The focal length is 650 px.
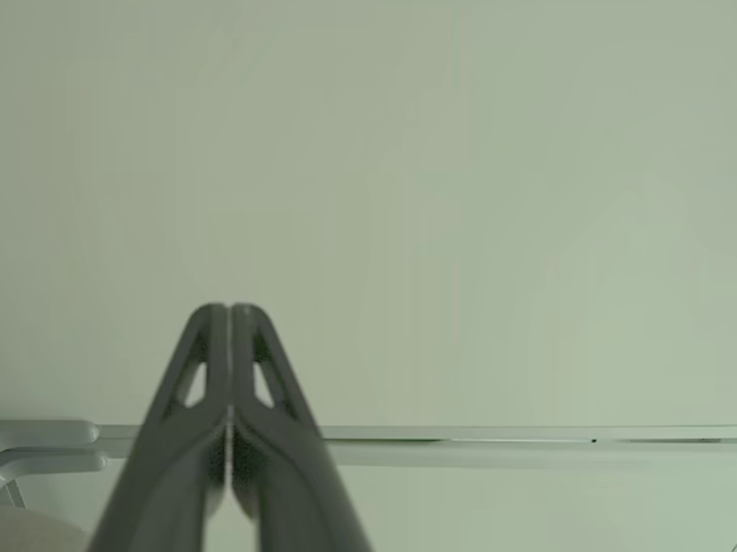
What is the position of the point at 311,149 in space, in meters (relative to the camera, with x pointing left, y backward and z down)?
(0.060, -0.708, -0.136)

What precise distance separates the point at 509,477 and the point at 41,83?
0.765 meters

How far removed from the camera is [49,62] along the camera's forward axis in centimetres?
61.9

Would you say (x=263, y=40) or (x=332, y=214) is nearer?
(x=263, y=40)

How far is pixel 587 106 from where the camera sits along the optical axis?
2.283 feet

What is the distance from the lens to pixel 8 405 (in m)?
0.827

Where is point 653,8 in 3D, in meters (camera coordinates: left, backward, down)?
(-0.246, -0.652, -0.235)

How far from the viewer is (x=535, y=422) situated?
915 millimetres

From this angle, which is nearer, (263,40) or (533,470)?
(263,40)

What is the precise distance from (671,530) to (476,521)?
11.10 inches

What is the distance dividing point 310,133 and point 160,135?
0.160 meters

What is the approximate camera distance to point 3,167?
0.661 metres

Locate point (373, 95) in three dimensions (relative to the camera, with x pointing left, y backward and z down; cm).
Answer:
(-0.4, -68.4, -18.2)

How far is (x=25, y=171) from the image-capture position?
0.667 meters

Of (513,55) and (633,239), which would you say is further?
(633,239)

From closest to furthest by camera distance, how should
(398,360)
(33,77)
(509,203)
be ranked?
(33,77)
(509,203)
(398,360)

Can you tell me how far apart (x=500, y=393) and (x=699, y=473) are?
0.294 metres

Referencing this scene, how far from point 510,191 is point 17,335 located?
0.622 metres

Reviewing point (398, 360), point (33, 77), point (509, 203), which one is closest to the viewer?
point (33, 77)

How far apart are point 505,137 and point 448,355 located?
0.918ft

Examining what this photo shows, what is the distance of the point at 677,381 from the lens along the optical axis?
2.924ft

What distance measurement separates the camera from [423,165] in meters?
0.725

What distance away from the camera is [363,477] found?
2.925 ft
